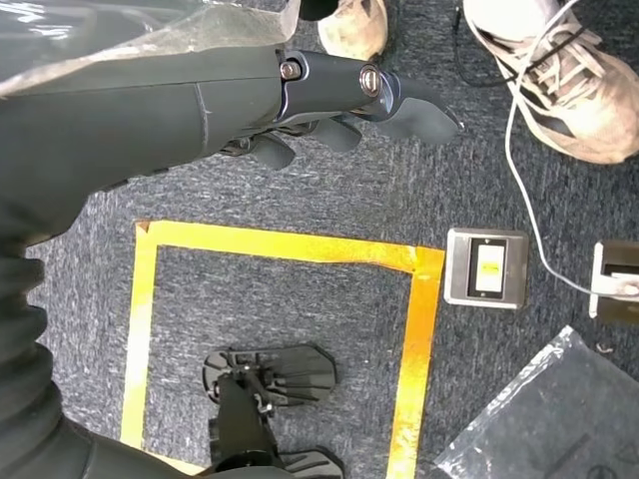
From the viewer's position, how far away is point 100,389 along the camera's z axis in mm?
775

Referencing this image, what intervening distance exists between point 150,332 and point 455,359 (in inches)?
19.83

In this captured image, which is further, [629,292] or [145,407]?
[145,407]

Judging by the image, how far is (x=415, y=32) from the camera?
0.621m

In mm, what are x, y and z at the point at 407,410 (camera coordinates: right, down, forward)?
(133, 258, 646)

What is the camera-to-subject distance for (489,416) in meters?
0.615

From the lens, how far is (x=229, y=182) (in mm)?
699

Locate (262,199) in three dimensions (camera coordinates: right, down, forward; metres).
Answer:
(-0.090, -0.064, 0.687)

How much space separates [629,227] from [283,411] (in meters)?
0.570

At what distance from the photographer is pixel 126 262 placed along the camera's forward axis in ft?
2.460

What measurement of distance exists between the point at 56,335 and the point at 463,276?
0.717m

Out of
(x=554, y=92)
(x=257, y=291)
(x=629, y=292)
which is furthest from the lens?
(x=257, y=291)

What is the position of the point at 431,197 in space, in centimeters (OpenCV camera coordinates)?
(16.4, -6.2, 62.3)

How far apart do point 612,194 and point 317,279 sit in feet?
1.410

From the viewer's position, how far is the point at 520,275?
1.954 feet

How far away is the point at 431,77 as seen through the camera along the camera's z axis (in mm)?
618

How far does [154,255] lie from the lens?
2.416 ft

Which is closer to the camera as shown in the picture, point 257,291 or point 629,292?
point 629,292

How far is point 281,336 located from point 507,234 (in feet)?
1.228

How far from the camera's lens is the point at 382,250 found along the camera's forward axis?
2.105 feet

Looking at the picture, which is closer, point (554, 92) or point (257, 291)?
point (554, 92)

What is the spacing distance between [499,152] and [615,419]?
401 millimetres

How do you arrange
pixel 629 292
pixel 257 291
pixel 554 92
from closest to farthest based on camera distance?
pixel 554 92, pixel 629 292, pixel 257 291
